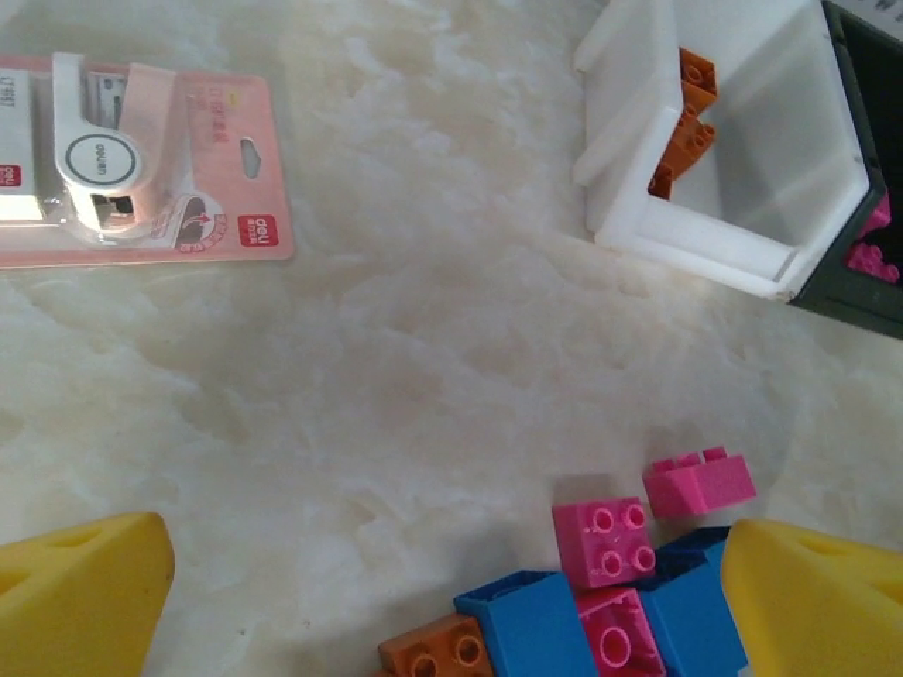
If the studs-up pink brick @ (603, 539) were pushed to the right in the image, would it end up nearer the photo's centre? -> no
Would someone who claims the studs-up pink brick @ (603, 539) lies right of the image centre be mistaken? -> no
